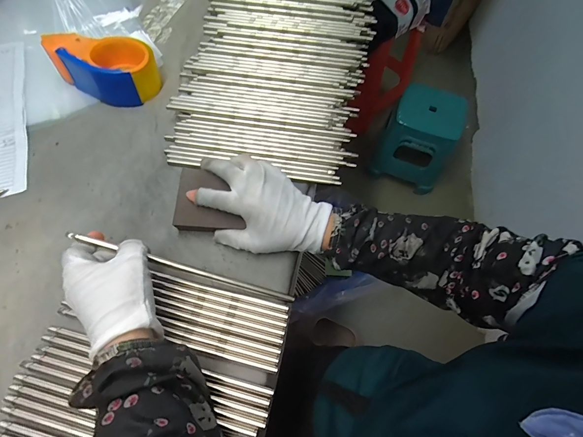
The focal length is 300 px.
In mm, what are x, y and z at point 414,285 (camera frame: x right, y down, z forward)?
(134, 73, 329)

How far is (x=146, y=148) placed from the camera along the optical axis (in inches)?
16.05

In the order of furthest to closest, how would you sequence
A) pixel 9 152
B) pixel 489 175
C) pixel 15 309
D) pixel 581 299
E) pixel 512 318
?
pixel 489 175 > pixel 9 152 > pixel 15 309 > pixel 512 318 > pixel 581 299

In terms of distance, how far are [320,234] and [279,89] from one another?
24.0cm

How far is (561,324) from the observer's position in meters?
0.214

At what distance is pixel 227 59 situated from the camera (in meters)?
0.451

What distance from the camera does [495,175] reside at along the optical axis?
1.009 m

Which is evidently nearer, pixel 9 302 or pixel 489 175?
pixel 9 302

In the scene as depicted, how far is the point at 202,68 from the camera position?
1.465 ft

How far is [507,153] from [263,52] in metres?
0.766

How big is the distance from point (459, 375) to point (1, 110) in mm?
639

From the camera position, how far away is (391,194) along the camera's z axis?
4.464ft

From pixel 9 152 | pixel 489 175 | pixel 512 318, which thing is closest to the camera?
pixel 512 318

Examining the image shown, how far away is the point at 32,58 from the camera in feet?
1.537

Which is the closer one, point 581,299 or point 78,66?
point 581,299

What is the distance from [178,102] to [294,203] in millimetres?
236

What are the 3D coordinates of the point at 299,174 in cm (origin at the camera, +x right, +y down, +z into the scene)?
(1.0, -5.7, 39.2)

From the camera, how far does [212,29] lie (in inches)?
18.79

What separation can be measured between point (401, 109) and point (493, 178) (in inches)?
15.88

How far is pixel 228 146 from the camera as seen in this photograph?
0.402 m

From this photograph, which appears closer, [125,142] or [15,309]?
[15,309]

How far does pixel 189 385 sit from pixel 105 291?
97 millimetres

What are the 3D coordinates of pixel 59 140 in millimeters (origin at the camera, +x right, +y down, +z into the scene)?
(-314, -105, 410)
